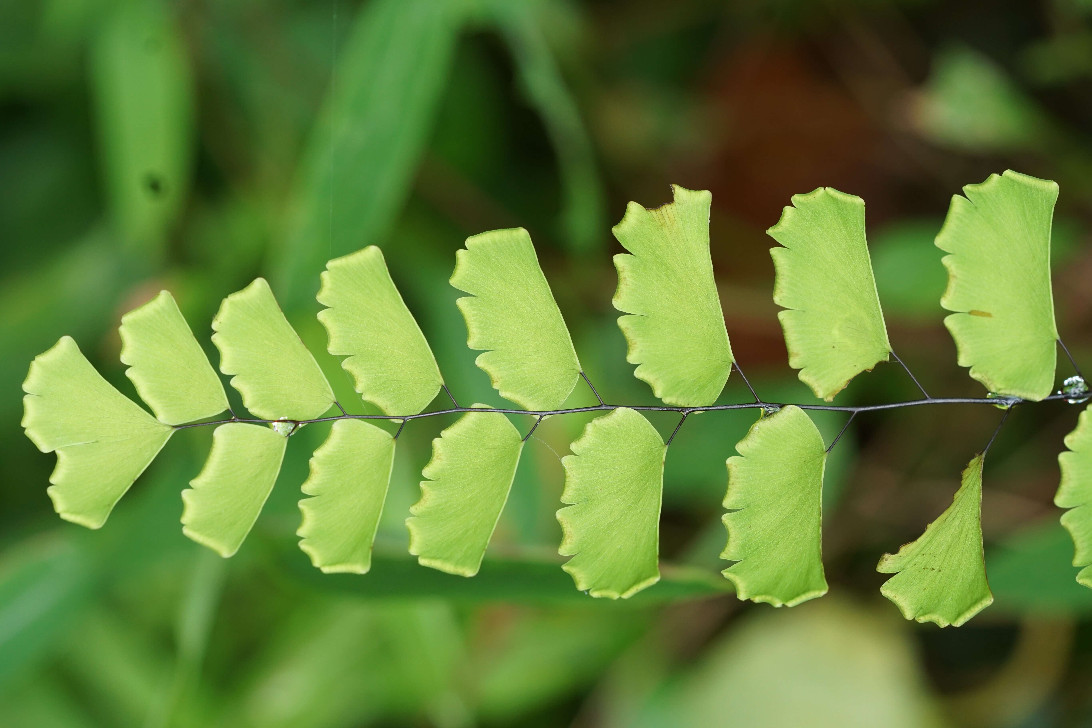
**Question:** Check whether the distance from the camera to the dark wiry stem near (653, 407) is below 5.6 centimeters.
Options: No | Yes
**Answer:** No

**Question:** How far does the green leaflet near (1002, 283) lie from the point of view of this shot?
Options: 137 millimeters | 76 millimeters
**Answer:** 76 millimeters

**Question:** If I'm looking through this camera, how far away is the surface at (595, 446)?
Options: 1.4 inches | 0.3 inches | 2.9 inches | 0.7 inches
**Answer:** 2.9 inches

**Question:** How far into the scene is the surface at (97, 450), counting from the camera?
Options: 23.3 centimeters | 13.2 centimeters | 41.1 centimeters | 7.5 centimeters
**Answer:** 7.5 centimeters

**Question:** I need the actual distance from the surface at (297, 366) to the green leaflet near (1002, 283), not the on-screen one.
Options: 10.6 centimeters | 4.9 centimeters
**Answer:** 4.9 centimeters

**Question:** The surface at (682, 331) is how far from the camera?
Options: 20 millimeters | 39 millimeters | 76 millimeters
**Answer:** 76 millimeters

